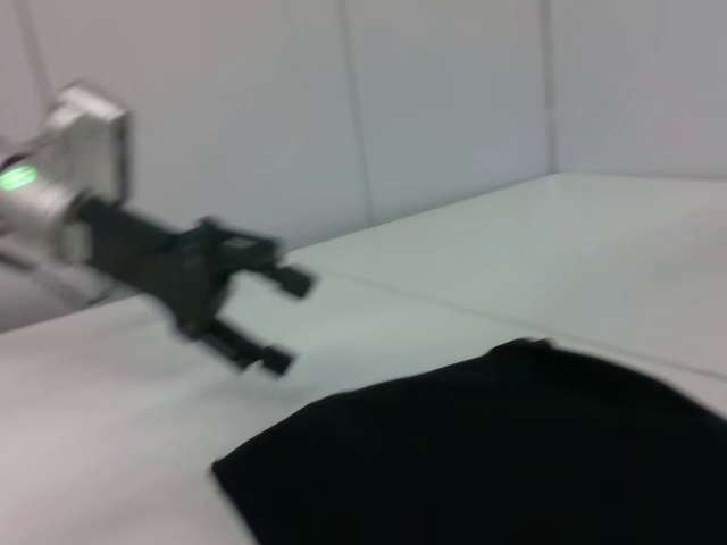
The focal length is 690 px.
1. What's the depth to the spot at (409, 60)?
(1) 18.2 in (2) 39.9 in
(2) 39.9 in
2. i need the depth for the spot at (190, 276)
(1) 4.4 in (2) 2.2 in (3) 8.7 in (4) 17.3 in
(4) 17.3 in
3. Which of the spot at (240, 26) or the spot at (619, 120) is the shorter distance from the camera?
(1) the spot at (240, 26) (2) the spot at (619, 120)
(1) the spot at (240, 26)
4. I'm trying to figure out if the spot at (100, 23) or the spot at (150, 270) is closer to the camera. Which?
(1) the spot at (150, 270) (2) the spot at (100, 23)
(1) the spot at (150, 270)
5. How far does the camera sit from the spot at (660, 192)?
(1) 15.5 in (2) 24.6 in (3) 39.1 in
(3) 39.1 in
